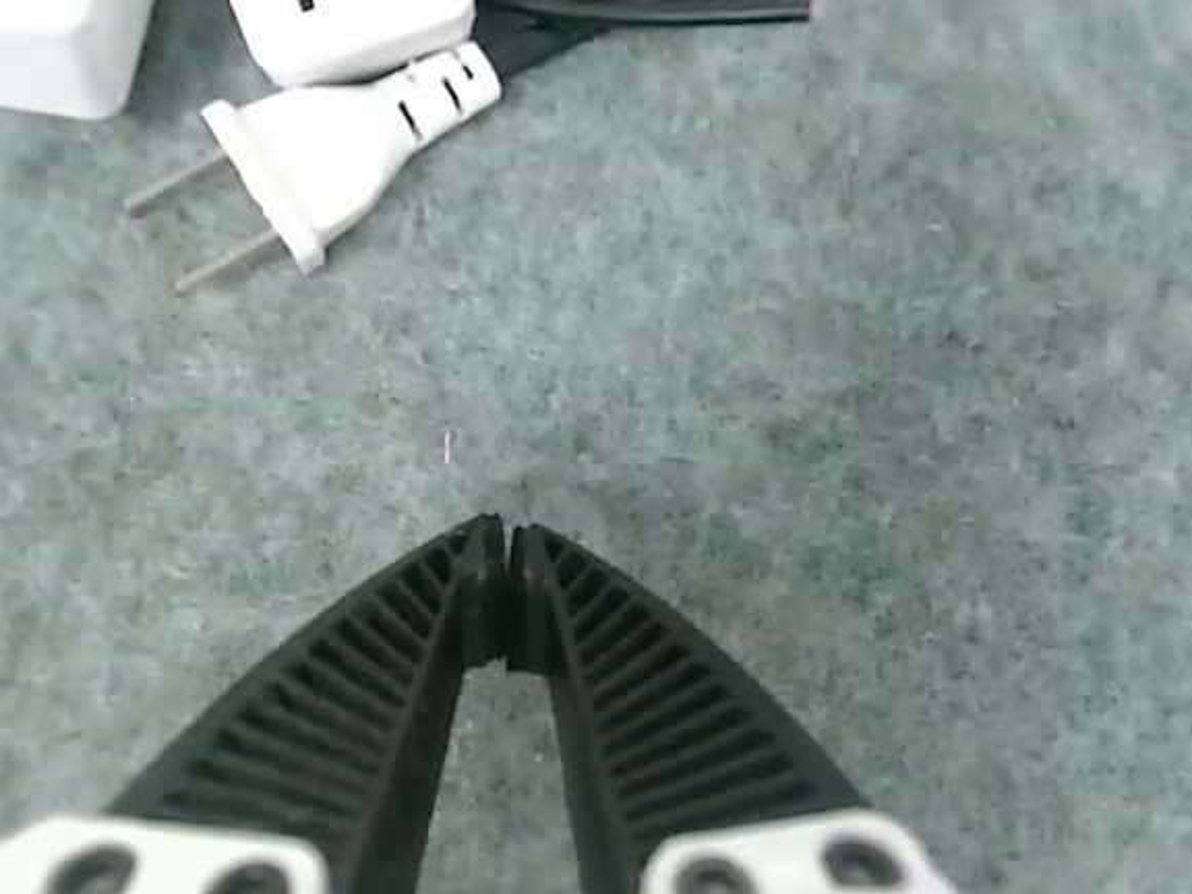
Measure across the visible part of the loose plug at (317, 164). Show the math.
True size ≈ 2.0 cm
Opposite edges: (300, 90), (334, 237)
Size in pixels = √((334 − 300)² + (237 − 90)²) = 151 px
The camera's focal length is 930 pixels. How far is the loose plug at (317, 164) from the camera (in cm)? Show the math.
Distance = focal length × true size / size in pixels = 930 × 2.0 / 151 = 12.3 cm
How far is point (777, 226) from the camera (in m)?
0.146
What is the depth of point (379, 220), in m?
0.137
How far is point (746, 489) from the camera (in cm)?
14.2
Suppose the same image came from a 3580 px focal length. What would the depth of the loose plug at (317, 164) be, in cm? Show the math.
Distance = focal length × true size / size in pixels = 3580 × 2.0 / 151 = 47.4 cm
